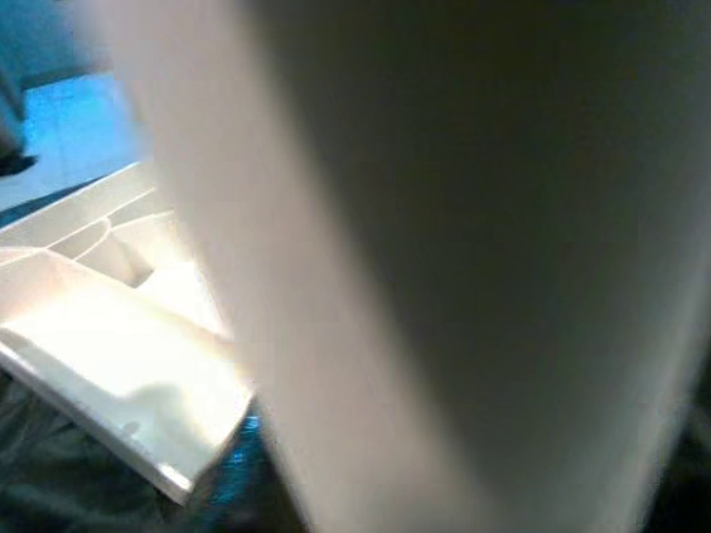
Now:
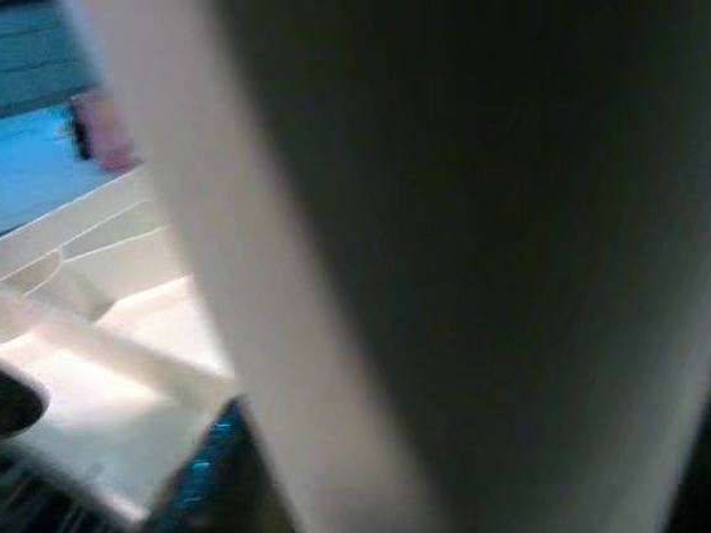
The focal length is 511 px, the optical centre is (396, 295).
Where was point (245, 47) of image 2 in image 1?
on the gripper
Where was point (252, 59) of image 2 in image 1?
on the gripper
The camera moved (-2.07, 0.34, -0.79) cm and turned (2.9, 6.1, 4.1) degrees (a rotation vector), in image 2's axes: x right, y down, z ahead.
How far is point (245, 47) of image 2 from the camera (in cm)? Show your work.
Match in image 1: it moves with the camera, so can't triangulate
Estimated depth ≈ 3.7 cm
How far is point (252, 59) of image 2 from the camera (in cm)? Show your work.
Match in image 1: it moves with the camera, so can't triangulate
Estimated depth ≈ 3.7 cm
